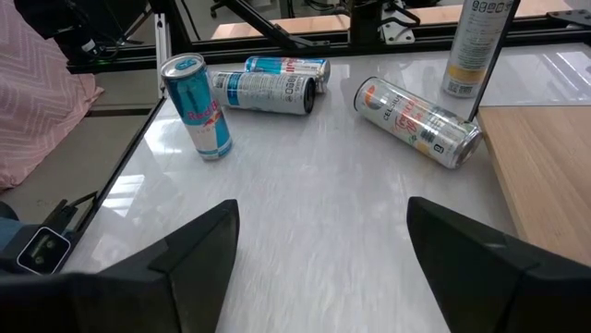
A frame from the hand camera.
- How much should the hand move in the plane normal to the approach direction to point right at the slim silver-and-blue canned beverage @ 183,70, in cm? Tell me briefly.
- Move 13.4cm left and 3.6cm up.
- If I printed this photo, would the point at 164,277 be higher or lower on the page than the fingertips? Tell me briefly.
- The point at 164,277 is lower in the photo.
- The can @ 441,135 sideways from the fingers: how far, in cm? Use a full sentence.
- Laterally, the can @ 441,135 lies away from the gripper tips by 15.5cm right.
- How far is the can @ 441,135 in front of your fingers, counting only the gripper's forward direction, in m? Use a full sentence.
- In the pointing direction, the distance still to close between the jaws and the can @ 441,135 is 0.229m.
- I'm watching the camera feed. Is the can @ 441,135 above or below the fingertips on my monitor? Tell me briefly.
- In the shot, the can @ 441,135 is above the fingertips.
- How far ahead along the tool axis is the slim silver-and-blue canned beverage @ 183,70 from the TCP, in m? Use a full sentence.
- The remaining forward travel before the fingers are even with the slim silver-and-blue canned beverage @ 183,70 is 0.251m.
